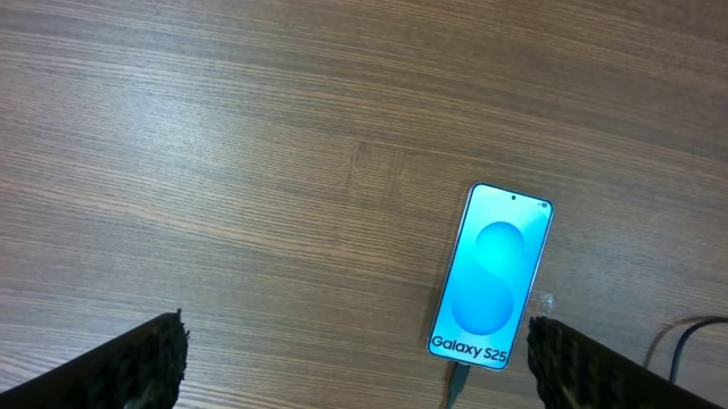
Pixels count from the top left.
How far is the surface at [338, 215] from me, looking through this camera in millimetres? 299
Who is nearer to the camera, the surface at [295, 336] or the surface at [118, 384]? surface at [118, 384]
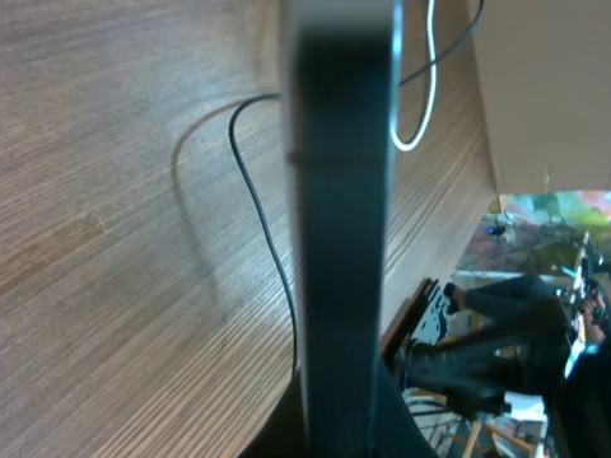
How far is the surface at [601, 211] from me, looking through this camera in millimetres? 2097
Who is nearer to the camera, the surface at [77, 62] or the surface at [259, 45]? surface at [77, 62]
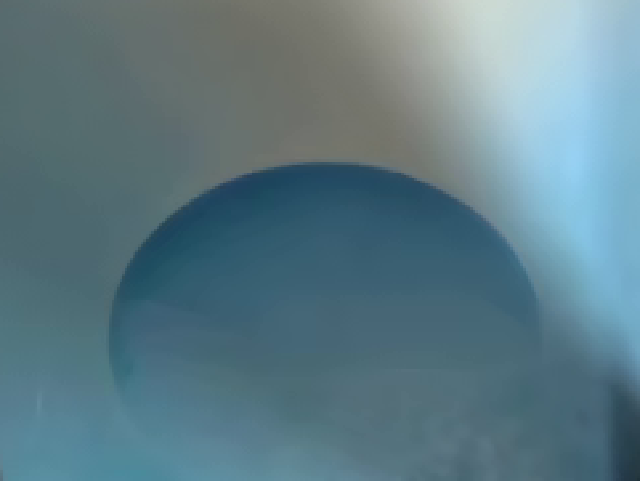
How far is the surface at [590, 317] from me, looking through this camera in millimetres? 81
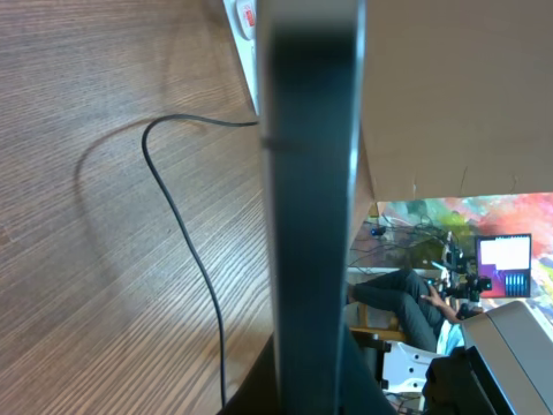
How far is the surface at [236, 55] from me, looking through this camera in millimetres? 500
